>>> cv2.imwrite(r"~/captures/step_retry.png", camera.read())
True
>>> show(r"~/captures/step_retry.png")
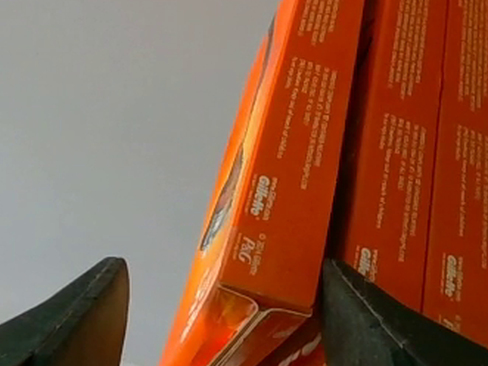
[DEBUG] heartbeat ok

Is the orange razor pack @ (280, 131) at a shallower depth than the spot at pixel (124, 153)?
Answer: yes
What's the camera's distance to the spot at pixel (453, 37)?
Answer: It's about 218 millimeters away.
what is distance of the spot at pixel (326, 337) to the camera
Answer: Approximately 137 millimeters.
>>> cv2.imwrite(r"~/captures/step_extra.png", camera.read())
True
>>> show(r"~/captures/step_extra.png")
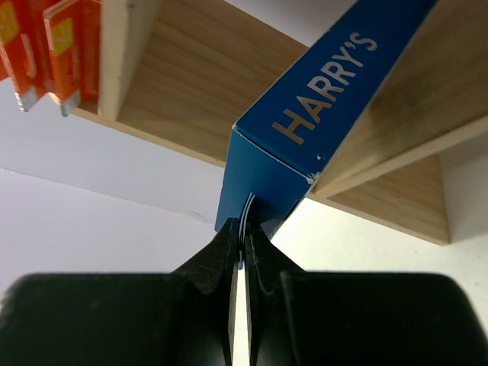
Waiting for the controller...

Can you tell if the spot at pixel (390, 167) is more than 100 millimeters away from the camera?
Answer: yes
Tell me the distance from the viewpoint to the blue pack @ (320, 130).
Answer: Around 114 millimeters.
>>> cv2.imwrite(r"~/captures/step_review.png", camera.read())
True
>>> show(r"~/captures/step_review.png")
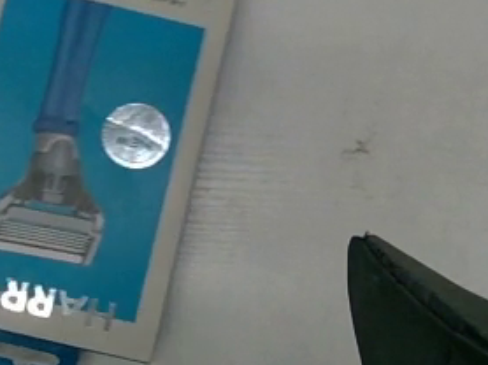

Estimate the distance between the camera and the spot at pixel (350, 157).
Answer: I'd say 346 millimeters.
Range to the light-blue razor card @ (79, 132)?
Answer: Its depth is about 293 millimeters.
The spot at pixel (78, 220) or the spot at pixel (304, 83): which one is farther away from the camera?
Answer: The farther one is the spot at pixel (304, 83).
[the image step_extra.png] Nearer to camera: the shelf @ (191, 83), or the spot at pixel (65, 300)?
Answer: The spot at pixel (65, 300) is nearer.
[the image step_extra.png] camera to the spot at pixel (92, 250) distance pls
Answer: Around 828 millimeters.
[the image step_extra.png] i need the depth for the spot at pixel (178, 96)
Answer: 274 millimeters, roughly.
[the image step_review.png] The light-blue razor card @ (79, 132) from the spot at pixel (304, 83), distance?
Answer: roughly 117 millimeters
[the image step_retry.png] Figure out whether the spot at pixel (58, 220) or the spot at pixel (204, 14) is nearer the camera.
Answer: The spot at pixel (204, 14).
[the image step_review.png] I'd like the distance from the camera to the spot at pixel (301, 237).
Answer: Roughly 338 millimeters from the viewpoint.
